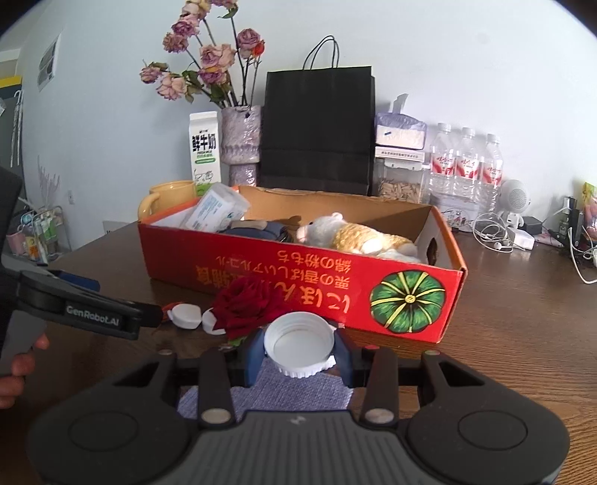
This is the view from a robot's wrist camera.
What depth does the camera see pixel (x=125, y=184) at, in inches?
38.0 in

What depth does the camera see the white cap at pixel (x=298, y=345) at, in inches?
5.5 in

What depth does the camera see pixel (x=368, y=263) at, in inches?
7.9 in

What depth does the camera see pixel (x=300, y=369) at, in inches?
4.9 in

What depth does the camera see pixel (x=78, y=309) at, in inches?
4.7 in

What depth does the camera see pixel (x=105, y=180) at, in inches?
39.5 in

